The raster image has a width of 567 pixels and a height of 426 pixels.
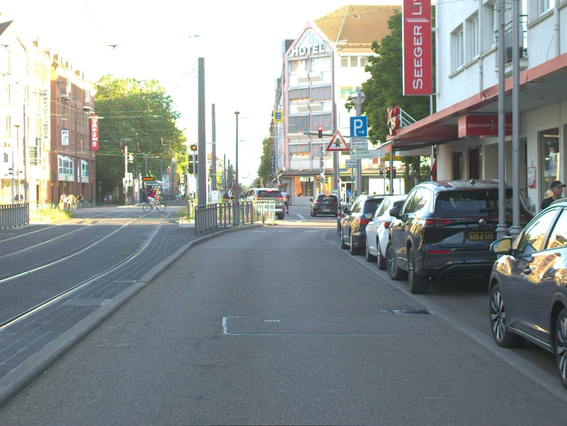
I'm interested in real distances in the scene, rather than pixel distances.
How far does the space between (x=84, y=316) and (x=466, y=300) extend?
5.68m

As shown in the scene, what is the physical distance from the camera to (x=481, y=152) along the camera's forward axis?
3784cm

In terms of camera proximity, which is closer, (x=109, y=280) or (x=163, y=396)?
(x=163, y=396)

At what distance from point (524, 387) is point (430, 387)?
2.67ft

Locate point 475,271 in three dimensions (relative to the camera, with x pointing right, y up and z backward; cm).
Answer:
(269, -82, -1704)

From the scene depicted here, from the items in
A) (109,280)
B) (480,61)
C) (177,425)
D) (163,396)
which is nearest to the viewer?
(177,425)

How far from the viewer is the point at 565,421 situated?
8383mm

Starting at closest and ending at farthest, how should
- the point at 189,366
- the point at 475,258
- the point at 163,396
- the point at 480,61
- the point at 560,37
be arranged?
the point at 163,396 < the point at 189,366 < the point at 475,258 < the point at 560,37 < the point at 480,61

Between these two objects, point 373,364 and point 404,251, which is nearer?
point 373,364

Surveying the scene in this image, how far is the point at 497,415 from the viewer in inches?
336

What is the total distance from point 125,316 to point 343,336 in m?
3.22

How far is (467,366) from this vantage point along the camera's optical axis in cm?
1094

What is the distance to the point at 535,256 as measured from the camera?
1108 cm

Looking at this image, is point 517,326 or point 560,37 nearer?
point 517,326

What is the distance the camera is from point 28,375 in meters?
9.66

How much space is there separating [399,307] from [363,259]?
11.2 meters

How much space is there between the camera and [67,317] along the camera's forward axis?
556 inches

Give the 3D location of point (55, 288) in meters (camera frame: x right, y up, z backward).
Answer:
(-3.48, -1.14, -18.47)

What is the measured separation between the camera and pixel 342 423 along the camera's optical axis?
26.8 ft

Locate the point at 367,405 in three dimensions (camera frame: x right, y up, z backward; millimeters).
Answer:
(611, -1390, -8864)

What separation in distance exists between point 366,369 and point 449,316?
468 centimetres

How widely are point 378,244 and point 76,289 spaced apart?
938 cm

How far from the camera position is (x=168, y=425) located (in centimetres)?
804
